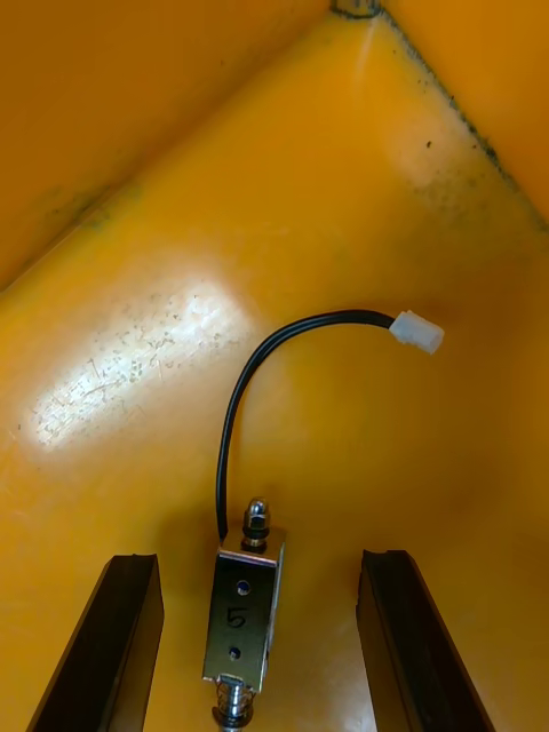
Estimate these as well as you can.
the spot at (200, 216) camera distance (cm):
10.4
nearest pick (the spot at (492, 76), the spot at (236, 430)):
spot at (492, 76)
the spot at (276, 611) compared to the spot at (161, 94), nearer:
spot at (161, 94)
